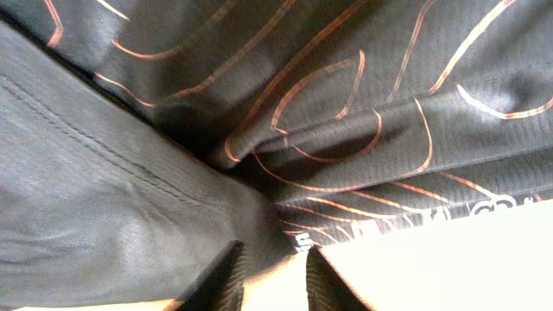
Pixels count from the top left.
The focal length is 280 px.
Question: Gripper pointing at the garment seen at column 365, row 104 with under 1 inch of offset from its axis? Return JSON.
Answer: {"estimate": false}

